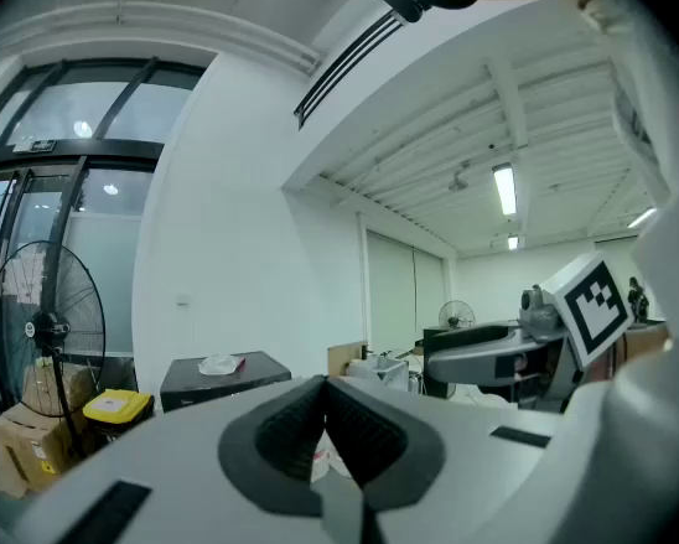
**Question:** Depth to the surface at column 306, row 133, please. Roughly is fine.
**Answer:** Approximately 148 centimetres

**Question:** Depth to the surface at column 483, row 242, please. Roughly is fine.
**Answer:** Approximately 393 centimetres

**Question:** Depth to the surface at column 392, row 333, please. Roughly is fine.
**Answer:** Approximately 286 centimetres

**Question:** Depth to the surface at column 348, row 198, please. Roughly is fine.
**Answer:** Approximately 224 centimetres

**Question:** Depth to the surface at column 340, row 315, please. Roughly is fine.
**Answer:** Approximately 201 centimetres

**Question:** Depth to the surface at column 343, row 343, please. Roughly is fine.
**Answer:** Approximately 199 centimetres

